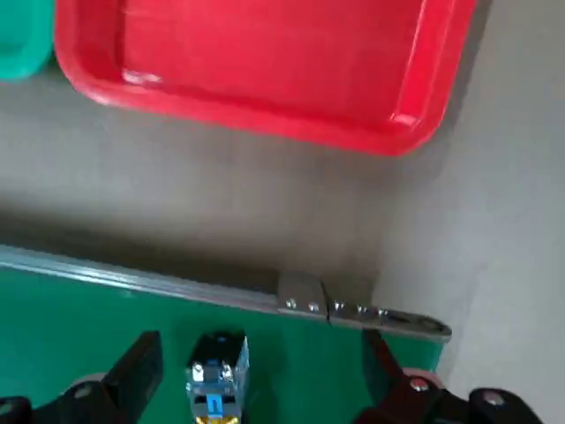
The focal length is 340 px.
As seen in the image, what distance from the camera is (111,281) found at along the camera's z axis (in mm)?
220

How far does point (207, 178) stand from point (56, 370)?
170 millimetres

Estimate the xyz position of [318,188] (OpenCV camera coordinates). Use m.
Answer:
(0.027, -0.020, 0.269)

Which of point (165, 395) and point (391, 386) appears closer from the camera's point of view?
point (391, 386)

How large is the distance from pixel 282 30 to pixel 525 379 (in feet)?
1.158

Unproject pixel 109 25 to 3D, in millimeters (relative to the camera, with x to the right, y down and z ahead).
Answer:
(-125, -135, 243)

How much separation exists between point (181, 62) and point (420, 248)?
23.5 centimetres

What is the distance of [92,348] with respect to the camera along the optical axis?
230 mm

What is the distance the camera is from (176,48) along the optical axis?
0.250m

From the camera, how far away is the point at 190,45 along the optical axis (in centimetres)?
24.9

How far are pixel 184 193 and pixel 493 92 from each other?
0.811 ft

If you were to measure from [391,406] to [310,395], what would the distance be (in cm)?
16.5

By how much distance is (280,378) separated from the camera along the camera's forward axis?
23.0cm

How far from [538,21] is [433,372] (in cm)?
25.6

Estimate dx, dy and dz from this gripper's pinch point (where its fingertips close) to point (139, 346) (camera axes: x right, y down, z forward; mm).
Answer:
(-44, -6, -32)

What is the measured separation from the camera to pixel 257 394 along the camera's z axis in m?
0.234

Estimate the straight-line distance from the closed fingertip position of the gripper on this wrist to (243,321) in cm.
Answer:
7.2

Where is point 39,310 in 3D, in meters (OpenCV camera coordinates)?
(-0.162, 0.064, 0.225)

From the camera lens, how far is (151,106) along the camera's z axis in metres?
0.230

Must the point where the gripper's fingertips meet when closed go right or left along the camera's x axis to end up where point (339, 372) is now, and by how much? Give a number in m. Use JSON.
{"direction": "right", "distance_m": 0.046}

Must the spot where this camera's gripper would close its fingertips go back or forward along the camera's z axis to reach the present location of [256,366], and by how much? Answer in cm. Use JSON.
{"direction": "forward", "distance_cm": 7.3}

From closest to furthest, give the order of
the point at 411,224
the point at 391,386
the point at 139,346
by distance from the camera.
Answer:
the point at 391,386 < the point at 139,346 < the point at 411,224

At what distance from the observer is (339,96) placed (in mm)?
252

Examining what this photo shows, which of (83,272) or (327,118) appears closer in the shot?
(83,272)

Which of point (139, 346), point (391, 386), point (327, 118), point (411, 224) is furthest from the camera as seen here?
point (411, 224)

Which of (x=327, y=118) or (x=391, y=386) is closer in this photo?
(x=391, y=386)

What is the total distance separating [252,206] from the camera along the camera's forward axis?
273 mm
